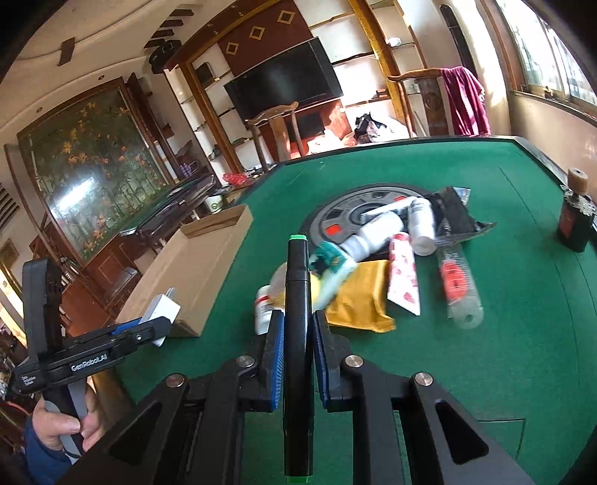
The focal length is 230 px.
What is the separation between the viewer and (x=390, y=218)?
24.8 centimetres

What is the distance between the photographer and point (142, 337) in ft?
0.537

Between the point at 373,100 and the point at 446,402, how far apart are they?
7.619 feet

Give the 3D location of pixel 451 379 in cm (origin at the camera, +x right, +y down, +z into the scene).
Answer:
(11.7, 9.1, 12.4)

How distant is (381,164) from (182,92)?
3.188 m

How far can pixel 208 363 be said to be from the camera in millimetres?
229

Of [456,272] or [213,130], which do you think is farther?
[213,130]

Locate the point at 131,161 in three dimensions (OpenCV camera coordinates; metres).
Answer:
(-2.267, -1.342, 2.373)

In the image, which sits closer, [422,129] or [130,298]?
[130,298]

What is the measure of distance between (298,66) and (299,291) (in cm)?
233.4

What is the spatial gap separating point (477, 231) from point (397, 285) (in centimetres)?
10.6

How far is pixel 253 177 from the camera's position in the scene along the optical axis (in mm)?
2614

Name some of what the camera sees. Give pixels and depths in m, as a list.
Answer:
- black marker [297,299]: 0.123 m

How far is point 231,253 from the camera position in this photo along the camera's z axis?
14.84 inches

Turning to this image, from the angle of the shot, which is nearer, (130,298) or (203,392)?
(203,392)

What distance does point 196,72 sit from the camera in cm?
201.8

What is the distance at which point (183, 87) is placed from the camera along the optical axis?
7.173ft

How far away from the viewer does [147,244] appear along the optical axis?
1.486 m
